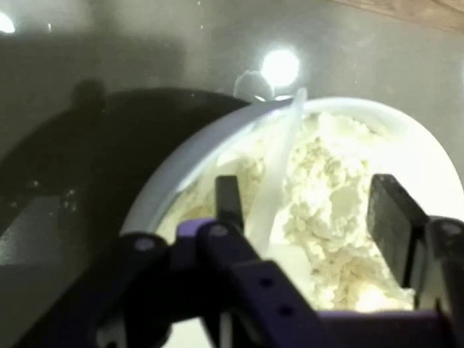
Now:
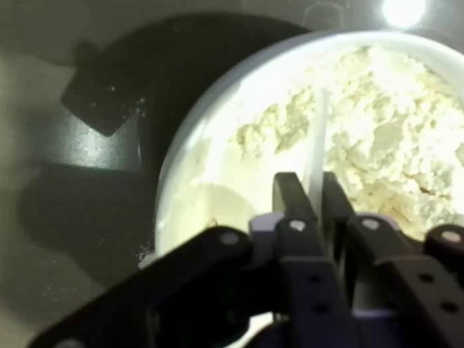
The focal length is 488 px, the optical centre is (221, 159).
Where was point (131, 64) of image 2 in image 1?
[57, 153]
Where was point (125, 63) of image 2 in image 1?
[49, 153]
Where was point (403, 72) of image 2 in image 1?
[354, 134]
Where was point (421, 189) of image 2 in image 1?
hidden
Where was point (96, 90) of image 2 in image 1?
[16, 187]
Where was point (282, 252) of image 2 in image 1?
on the gripper
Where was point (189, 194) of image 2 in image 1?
hidden
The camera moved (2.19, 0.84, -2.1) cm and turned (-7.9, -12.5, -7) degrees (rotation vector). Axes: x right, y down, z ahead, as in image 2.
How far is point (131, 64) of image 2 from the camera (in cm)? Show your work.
In image 1: (57, 153)
Lens distortion: small
Without the rotation = (57, 153) rotated by (7.9, 12.5, 7) degrees = (173, 74)
Shift in x = 173 - 131 = 42 px
Pixels from centre = 173 - 221 = -48 px
Depth = (focal length * move right - pixels from centre * move ahead) / shift = (488 * 2.19 - (-48) * (-2.1)) / 42 = (1068.72 - 100.8) / 42 = 967.92 / 42 = 23.0 cm
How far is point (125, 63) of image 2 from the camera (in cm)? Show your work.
In image 1: (49, 153)
Lens distortion: small
Without the rotation = (49, 153) rotated by (7.9, 12.5, 7) degrees = (166, 73)
Shift in x = 166 - 125 = 41 px
Pixels from centre = 166 - 221 = -55 px
Depth = (focal length * move right - pixels from centre * move ahead) / shift = (488 * 2.19 - (-55) * (-2.1)) / 41 = (1068.72 - 115.5) / 41 = 953.22 / 41 = 23.2 cm
